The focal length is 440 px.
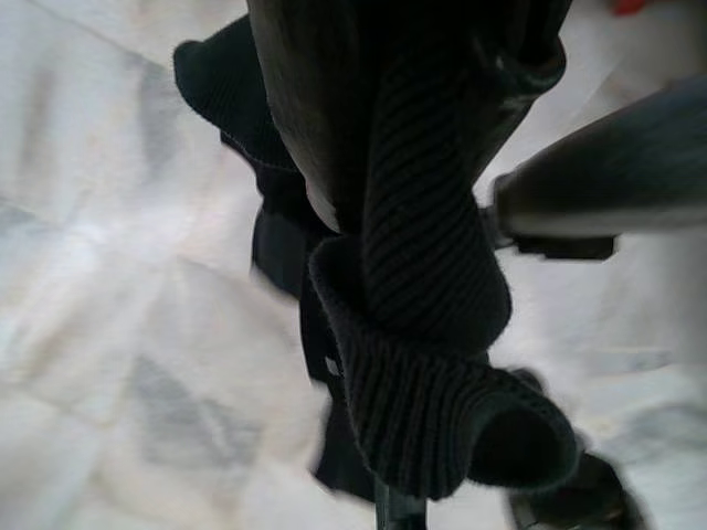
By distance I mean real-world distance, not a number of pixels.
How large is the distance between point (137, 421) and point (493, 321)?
81.0cm

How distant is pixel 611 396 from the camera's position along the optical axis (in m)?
0.709

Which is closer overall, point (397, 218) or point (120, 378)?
point (397, 218)

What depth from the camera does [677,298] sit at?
0.726m

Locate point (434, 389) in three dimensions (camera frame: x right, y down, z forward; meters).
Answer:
(0.011, 0.016, 0.060)

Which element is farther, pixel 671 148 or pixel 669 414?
pixel 669 414

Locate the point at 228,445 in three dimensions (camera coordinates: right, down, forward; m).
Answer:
(-0.206, 0.288, 0.725)

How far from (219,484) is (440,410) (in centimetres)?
78.1

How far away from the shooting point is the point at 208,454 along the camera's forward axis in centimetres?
72.7

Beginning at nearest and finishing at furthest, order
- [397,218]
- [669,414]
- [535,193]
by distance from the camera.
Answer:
[397,218] → [535,193] → [669,414]

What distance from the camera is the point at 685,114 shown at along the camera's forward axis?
0.190 m

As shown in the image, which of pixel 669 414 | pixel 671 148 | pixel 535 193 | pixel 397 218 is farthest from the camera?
pixel 669 414

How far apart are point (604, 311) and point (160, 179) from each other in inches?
30.00

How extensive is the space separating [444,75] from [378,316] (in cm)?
3.8

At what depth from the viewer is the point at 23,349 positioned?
745 mm

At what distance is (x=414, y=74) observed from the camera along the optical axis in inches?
2.61

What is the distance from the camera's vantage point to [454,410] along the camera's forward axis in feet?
0.204

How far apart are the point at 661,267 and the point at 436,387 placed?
83.8 cm

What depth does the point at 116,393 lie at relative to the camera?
737 millimetres

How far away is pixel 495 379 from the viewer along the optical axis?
2.57 inches

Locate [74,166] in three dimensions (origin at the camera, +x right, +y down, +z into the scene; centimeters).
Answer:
(-46.4, -17.6, 72.8)

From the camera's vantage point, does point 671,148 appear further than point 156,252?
No
